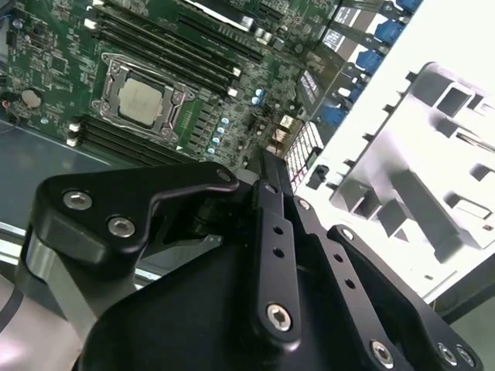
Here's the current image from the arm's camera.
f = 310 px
Edge to edge, the processor located at (143, 96) spans 48 mm.
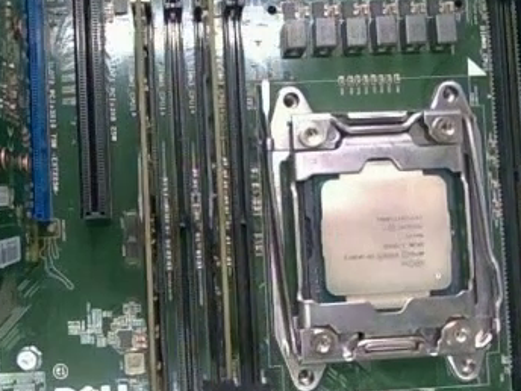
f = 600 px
Edge to edge, the silver processor located at (383, 231) spans 43 mm.
